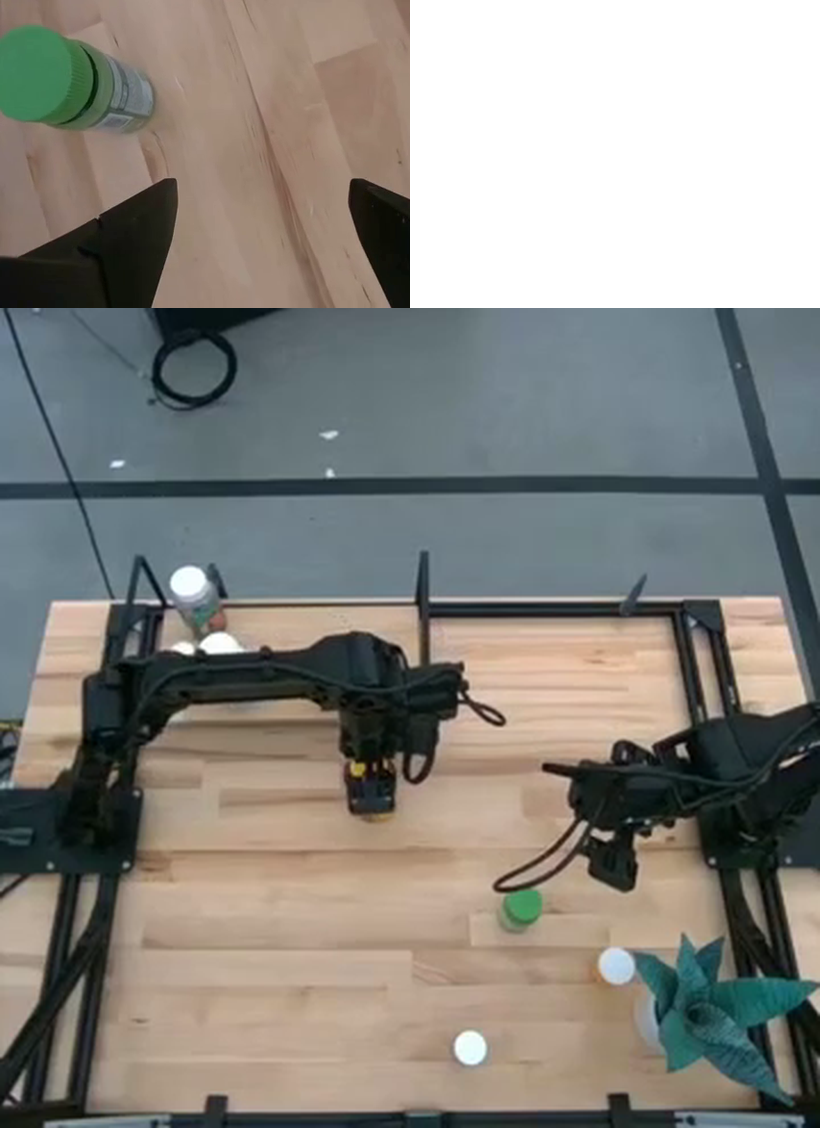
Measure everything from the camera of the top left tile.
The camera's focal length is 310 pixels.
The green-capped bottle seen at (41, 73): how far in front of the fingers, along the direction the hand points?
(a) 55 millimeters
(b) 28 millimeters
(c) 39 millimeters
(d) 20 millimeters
(c) 39 millimeters
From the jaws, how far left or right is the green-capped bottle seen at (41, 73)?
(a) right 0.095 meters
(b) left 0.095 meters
(b) left 0.095 meters
